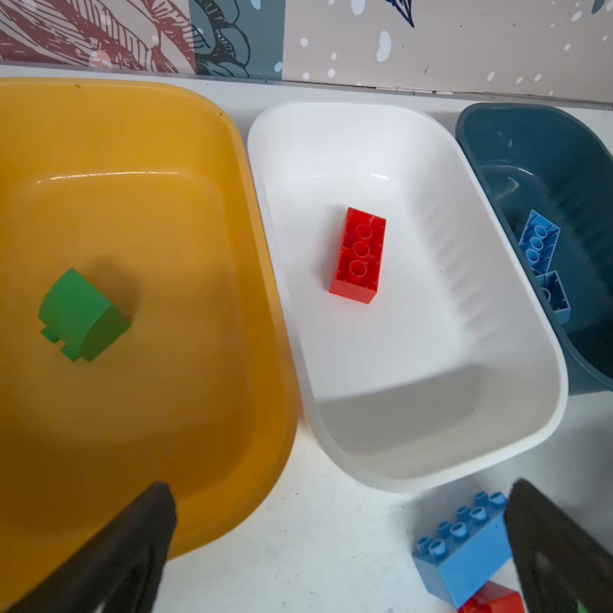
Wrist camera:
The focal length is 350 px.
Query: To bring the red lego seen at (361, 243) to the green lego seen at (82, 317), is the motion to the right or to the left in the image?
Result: Left
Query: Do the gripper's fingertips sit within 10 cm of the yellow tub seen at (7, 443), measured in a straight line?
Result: No
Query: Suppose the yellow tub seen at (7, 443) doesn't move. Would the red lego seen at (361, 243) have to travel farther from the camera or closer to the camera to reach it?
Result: Closer
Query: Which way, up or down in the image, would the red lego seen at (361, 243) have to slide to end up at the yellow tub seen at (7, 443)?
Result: Down
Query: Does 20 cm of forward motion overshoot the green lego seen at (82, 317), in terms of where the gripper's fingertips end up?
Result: Yes
